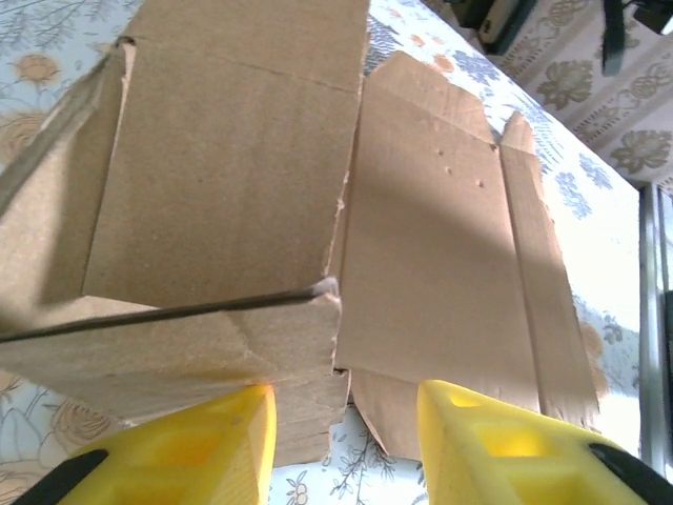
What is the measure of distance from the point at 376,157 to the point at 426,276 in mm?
107

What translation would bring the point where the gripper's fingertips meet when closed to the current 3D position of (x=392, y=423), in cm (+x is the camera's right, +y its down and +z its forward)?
(2.8, 6.1, 13.4)

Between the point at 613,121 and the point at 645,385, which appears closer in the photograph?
the point at 645,385

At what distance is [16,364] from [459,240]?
0.303 m

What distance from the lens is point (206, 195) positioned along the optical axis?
0.270 ft

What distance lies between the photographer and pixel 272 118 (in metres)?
0.086

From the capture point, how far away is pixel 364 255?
0.277 m

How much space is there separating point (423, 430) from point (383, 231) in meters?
0.215

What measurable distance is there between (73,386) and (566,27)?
62.6cm

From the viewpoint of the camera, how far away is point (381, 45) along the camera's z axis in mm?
421

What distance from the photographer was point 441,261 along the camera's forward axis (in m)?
0.307

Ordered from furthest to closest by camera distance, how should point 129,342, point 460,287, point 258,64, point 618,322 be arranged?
point 618,322 → point 460,287 → point 258,64 → point 129,342

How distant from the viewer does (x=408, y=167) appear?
1.126 ft

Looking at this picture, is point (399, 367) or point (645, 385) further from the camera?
point (645, 385)

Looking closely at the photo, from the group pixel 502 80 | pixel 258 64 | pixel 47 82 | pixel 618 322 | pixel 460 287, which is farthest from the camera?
pixel 502 80

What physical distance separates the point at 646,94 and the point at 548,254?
310mm

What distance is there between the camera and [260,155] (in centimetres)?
8.4

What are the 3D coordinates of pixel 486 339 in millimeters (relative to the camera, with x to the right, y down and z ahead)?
(104, 61, 289)

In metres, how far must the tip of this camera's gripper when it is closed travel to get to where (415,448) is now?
0.157

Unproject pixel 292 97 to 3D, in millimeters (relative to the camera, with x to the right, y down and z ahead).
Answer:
(-10, -34, 88)

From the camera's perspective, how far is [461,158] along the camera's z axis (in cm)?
38.6

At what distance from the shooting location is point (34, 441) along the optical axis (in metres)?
0.158

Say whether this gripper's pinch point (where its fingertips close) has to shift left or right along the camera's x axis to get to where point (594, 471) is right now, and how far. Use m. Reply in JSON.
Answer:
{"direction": "right", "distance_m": 0.034}

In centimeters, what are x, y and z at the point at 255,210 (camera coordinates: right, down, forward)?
(-1.7, -0.8, 8.1)

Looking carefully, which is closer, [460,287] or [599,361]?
[460,287]

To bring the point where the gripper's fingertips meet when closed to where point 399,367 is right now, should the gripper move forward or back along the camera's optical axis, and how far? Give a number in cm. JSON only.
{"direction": "forward", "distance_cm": 15.3}
